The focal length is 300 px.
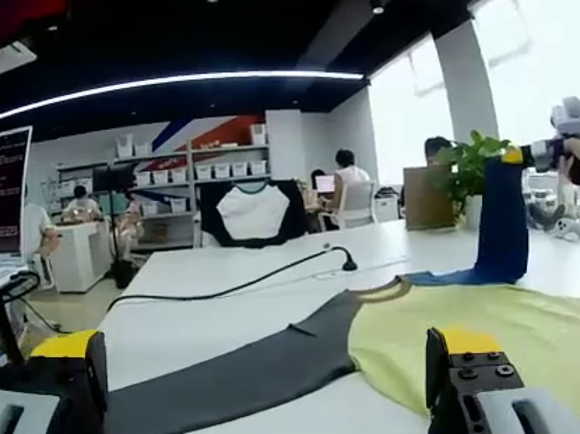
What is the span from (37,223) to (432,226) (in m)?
2.50

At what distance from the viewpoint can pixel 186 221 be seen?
4.88m

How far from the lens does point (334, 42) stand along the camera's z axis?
3.23 metres

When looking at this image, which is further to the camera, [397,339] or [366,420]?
[397,339]

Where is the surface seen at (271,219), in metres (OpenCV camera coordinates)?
(-0.080, 0.012, 1.292)

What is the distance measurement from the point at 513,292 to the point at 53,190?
250.57 inches

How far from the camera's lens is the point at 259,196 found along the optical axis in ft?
4.36

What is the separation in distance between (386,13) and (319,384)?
3.39 m

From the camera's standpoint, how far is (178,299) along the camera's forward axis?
554mm

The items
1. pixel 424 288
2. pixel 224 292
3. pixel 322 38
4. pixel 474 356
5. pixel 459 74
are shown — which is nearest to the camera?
pixel 474 356

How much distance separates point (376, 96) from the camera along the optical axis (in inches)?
166.70

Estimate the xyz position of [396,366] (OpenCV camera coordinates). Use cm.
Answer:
(11.6, 16.1, 27.3)

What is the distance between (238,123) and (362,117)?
2299 mm

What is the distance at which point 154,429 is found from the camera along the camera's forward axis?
7.66 inches

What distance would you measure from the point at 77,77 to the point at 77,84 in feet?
0.70

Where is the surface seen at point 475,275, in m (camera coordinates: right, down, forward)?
(0.372, 0.120, 0.493)

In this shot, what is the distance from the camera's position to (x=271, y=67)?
3852 mm

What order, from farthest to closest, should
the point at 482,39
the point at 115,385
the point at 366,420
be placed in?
the point at 482,39 > the point at 115,385 > the point at 366,420

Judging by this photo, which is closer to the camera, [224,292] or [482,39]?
[224,292]

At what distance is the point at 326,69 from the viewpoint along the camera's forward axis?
13.310 feet

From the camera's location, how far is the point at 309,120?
18.493ft

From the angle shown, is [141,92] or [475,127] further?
[141,92]

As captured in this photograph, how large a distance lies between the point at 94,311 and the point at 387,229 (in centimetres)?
256.0
